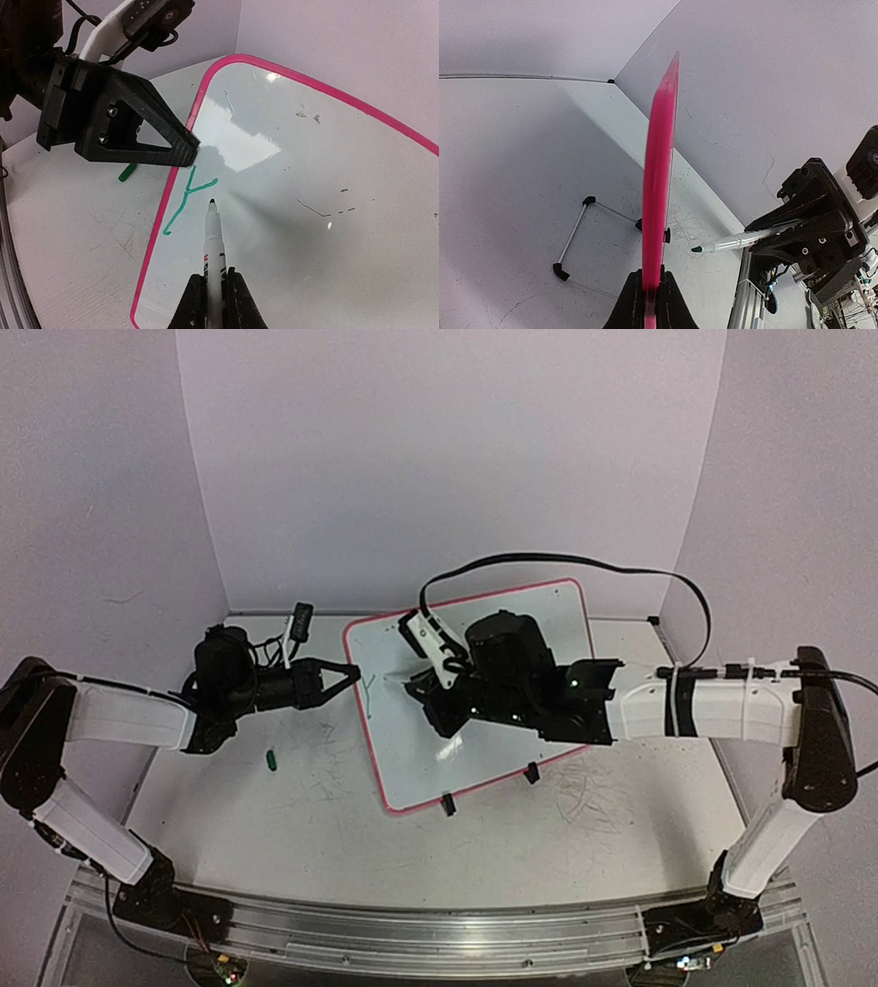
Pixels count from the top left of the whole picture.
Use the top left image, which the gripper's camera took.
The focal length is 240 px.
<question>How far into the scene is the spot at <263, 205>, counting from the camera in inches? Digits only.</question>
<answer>5.7</answer>
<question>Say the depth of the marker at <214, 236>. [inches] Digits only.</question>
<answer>4.3</answer>
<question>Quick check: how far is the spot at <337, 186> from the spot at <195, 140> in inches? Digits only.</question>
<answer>3.7</answer>
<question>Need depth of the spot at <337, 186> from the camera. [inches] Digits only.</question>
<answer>4.9</answer>
